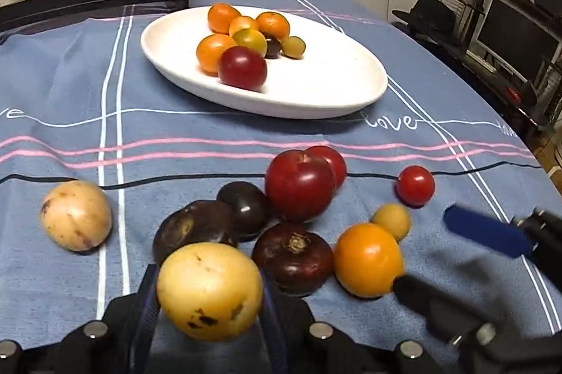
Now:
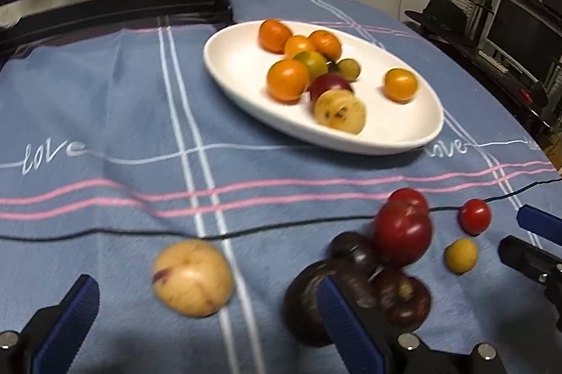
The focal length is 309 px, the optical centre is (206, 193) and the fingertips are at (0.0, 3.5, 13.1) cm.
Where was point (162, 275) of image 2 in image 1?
[45, 206]
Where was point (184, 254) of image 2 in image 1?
[64, 188]
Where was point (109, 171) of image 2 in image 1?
[37, 131]
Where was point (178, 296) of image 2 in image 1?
[53, 224]
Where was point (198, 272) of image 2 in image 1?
[70, 204]
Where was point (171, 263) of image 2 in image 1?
[52, 196]
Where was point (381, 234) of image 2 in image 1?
[271, 185]
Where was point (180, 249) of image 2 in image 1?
[63, 185]
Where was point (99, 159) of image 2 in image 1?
[31, 122]
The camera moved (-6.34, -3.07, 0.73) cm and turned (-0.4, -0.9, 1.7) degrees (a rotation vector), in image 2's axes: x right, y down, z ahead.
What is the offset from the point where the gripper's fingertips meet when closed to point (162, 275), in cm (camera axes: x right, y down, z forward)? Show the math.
Same point in image 1: (45, 206)
Lens distortion: too large to triangulate
Depth ≈ 14.4 cm
Right of the camera ≈ -2.1 cm
Down from the camera ≈ 4.0 cm
Offset = (right, down, depth) − fingertips = (-2.1, 4.0, 14.4) − (0.0, 3.5, 13.1) = (-2.1, 0.5, 1.3) cm
Between the fingers? maybe
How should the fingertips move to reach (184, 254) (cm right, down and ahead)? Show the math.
Same point in image 1: (64, 188)
Lens distortion: too large to triangulate
Depth ≈ 14.8 cm
Right of the camera = (x − centre x) × depth / focal length = (184 − 206) × 14.8 / 309 = -1.1 cm
Down from the camera = (y − centre y) × depth / focal length = (254 − 193) × 14.8 / 309 = 2.9 cm
Offset = (right, down, depth) − fingertips = (-1.1, 2.9, 14.8) − (0.0, 3.5, 13.1) = (-1.1, -0.6, 1.7) cm
Between the fingers? no
